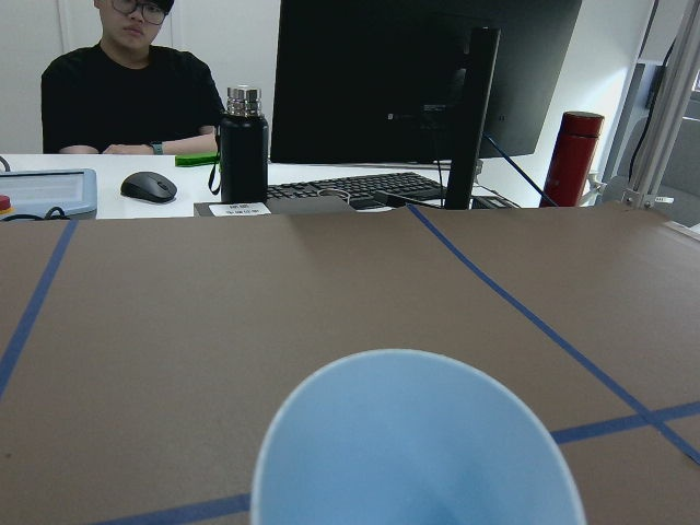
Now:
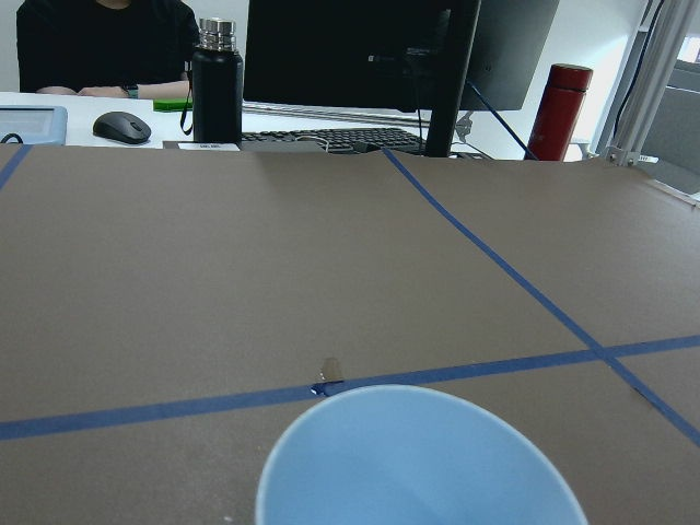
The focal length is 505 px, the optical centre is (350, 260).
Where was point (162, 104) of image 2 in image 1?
[184, 159]
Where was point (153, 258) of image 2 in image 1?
[209, 337]
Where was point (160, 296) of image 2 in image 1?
[222, 378]
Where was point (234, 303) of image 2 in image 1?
[292, 382]
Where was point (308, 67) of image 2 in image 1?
[332, 128]
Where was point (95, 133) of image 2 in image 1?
[123, 194]
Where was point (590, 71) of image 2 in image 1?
[602, 118]
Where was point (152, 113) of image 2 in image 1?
[175, 169]
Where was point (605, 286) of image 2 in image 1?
[642, 342]
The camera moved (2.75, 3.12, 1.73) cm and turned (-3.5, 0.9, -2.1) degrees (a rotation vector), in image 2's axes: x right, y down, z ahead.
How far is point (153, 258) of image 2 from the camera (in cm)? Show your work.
Match in image 1: (209, 337)
Lens distortion: small
Corrected for the turn = (209, 337) rotated by (3.5, -0.9, 2.1) degrees = (199, 301)
Parallax in x = 199 - 153 = 46 px
Pixels from centre = 199 - 350 = -151 px
Depth = (focal length * move right - pixels from centre * move ahead) / parallax = (505 * 2.75 - (-151) * 1.73) / 46 = (1388.75 - (-261.23)) / 46 = 1649.98 / 46 = 35.9 cm
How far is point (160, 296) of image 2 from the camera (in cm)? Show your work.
Match in image 1: (222, 378)
Lens distortion: small
Corrected for the turn = (222, 378) rotated by (3.5, -0.9, 2.1) degrees = (211, 341)
Parallax in x = 211 - 160 = 51 px
Pixels from centre = 211 - 350 = -139 px
Depth = (focal length * move right - pixels from centre * move ahead) / parallax = (505 * 2.75 - (-139) * 1.73) / 51 = (1388.75 - (-240.47)) / 51 = 1629.22 / 51 = 31.9 cm
